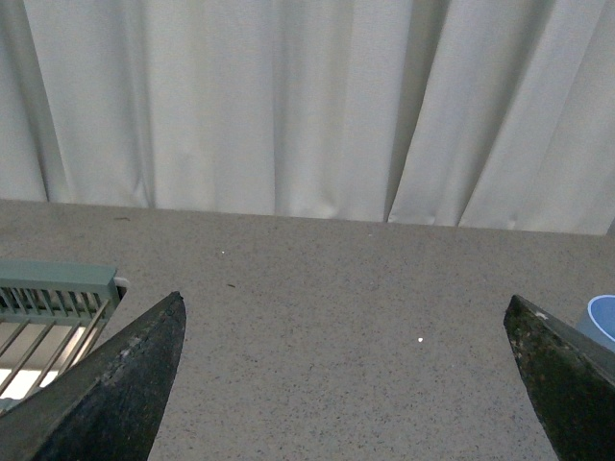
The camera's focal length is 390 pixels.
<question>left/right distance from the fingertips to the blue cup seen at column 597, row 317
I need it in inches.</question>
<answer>My estimate is 11.0 inches right.</answer>
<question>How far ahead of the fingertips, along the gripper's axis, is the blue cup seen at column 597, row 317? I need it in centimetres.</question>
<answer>The blue cup seen at column 597, row 317: 20.7 centimetres.</answer>
